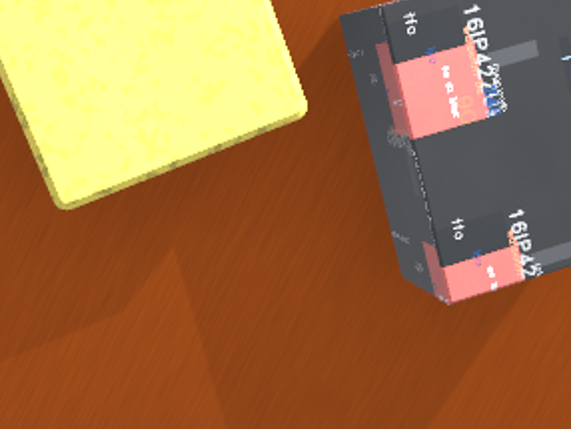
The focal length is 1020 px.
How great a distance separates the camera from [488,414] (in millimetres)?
337

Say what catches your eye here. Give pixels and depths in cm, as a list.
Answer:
- box [492, 128]: 27.9 cm

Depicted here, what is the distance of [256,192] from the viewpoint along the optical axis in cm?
31.2

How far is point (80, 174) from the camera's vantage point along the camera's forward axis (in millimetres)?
261

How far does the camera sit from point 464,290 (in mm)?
284

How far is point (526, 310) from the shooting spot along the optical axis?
335 millimetres

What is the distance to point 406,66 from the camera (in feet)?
0.892

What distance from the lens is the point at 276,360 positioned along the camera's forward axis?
0.320m
